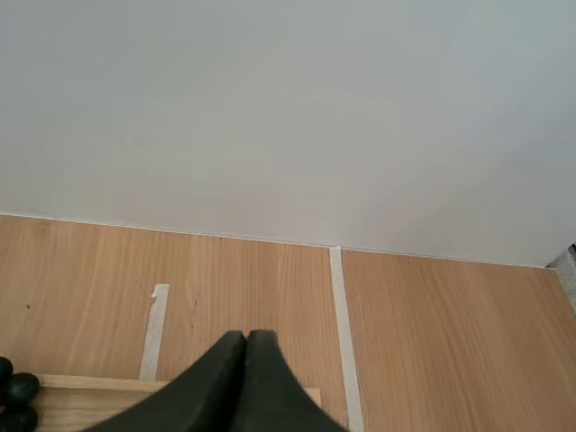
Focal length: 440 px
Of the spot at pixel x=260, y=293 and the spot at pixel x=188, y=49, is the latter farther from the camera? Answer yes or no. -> No.
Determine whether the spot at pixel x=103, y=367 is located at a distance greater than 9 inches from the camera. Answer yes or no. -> Yes.
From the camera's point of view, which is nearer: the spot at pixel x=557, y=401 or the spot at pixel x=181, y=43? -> The spot at pixel x=181, y=43.
